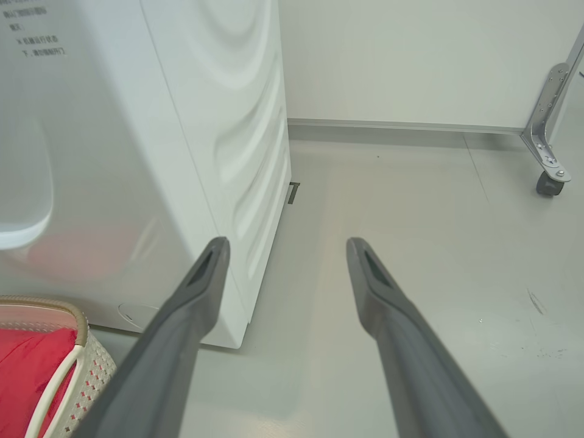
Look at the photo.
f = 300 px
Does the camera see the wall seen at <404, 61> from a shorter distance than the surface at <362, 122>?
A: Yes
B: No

A

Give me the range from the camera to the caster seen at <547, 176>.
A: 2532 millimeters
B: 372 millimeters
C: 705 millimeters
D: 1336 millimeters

C

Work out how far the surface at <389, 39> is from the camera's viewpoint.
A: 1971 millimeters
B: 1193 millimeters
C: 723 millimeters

C

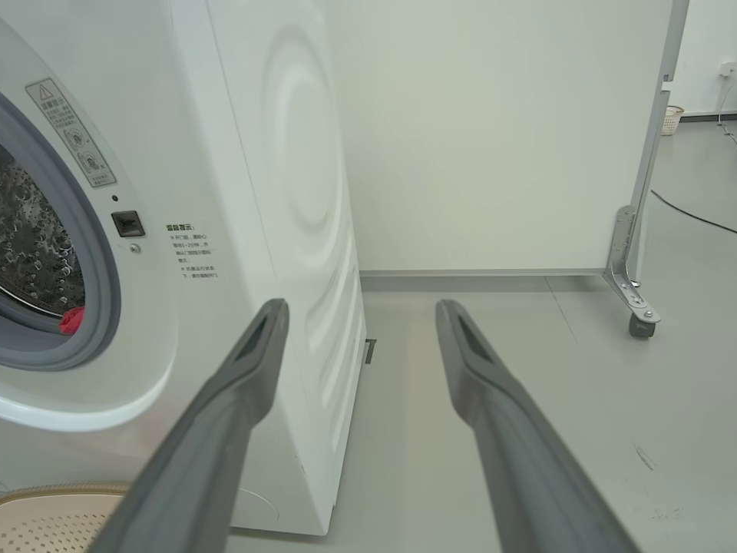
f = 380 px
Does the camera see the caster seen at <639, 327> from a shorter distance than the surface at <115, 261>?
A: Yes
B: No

B

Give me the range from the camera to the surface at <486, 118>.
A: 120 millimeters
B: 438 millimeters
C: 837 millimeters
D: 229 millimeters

C

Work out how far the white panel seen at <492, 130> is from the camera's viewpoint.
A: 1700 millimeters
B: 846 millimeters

B

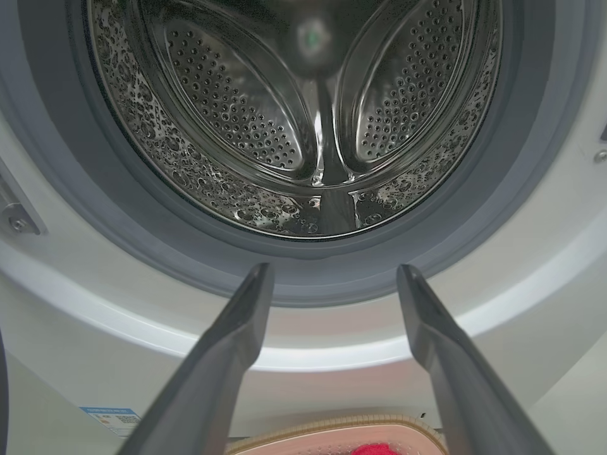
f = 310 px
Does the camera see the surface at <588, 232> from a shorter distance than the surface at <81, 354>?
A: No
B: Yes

B

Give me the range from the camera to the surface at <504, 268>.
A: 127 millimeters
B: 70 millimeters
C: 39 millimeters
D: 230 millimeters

D

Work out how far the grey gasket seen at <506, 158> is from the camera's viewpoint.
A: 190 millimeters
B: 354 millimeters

A

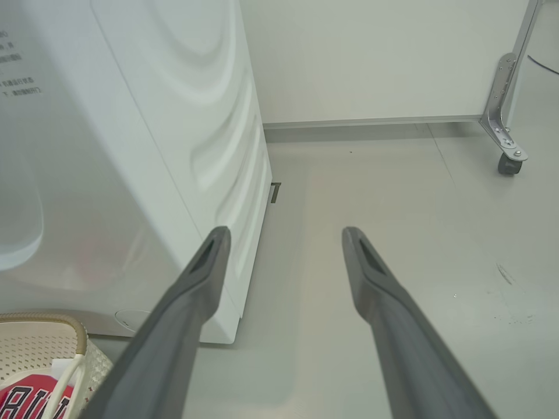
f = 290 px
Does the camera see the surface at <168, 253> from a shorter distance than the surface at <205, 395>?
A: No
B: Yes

B

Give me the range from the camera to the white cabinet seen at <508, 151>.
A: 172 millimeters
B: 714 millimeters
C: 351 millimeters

B

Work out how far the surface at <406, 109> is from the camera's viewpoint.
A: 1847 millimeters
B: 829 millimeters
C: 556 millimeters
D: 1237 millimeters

B

